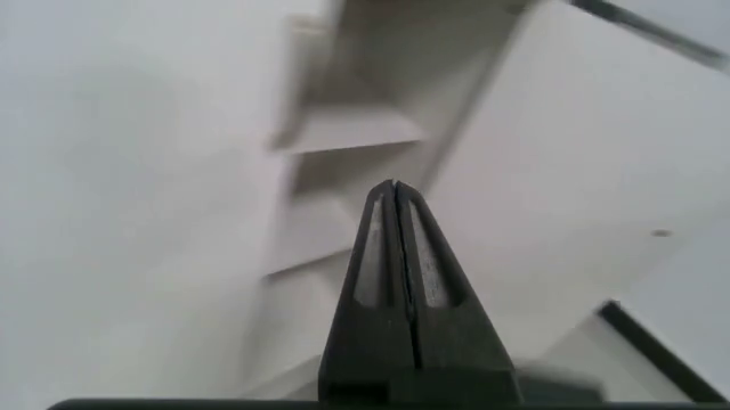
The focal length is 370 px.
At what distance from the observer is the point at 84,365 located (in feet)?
0.764
